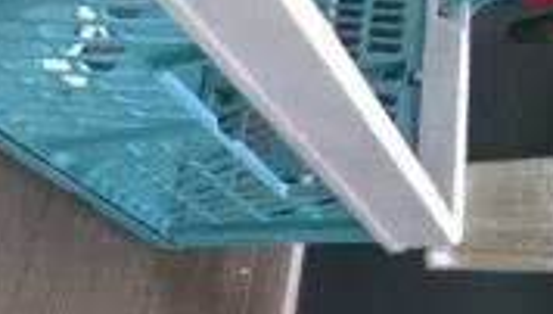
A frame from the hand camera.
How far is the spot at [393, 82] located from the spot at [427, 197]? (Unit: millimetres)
Around 98 millimetres, point to point.

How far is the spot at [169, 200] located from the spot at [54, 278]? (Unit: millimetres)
Around 62 millimetres, point to point.

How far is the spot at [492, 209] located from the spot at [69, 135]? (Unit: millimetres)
Around 182 millimetres, point to point.

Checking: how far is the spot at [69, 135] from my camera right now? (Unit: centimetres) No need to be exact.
The depth is 25 centimetres.

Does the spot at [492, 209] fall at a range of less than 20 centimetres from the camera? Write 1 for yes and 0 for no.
0

